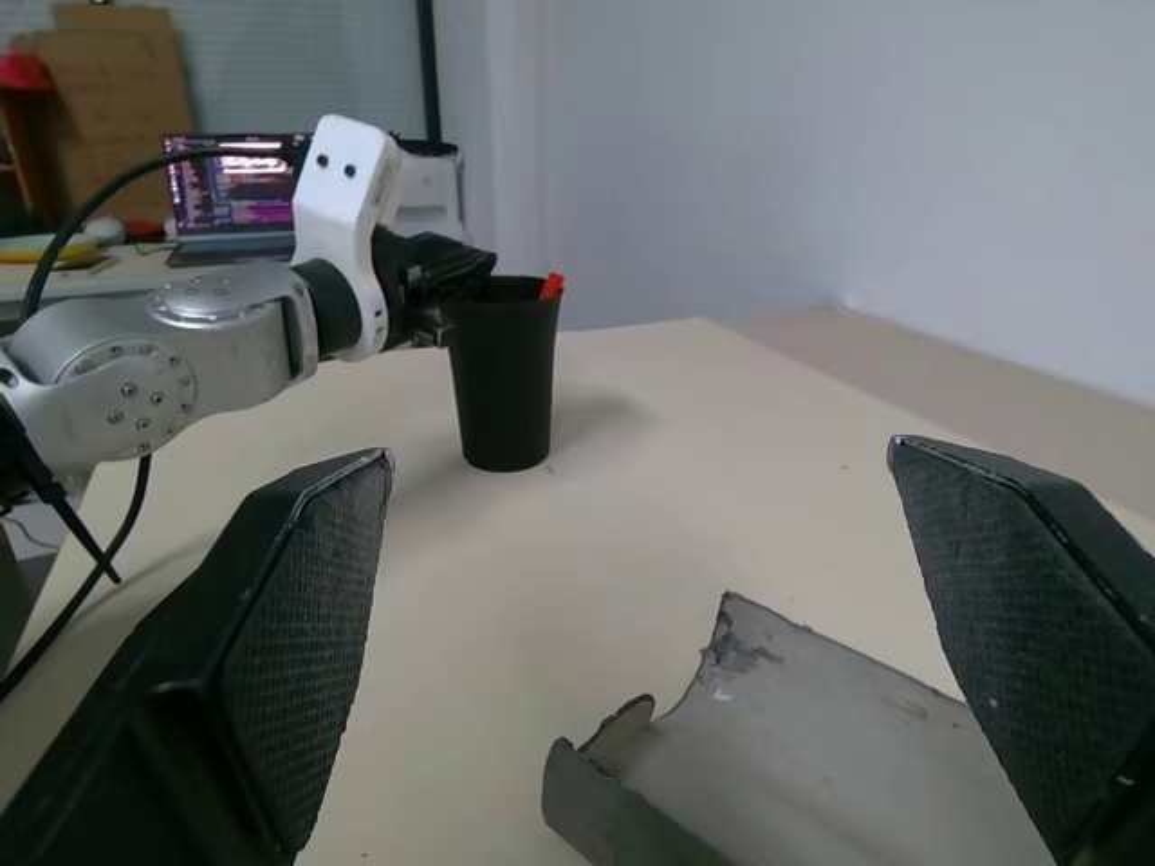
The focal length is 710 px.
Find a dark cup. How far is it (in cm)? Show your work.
Location: (508, 423)
Edges: (453, 375), (553, 375)
Span in pixels = 553 - 453 = 100 px
Actual span: about 6.2 cm
Distance = focal length * actual span / span in pixels = 710 * 6.2 / 100 = 44.0 cm
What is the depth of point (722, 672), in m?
0.283
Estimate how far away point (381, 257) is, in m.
0.358
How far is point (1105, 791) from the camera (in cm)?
6.0
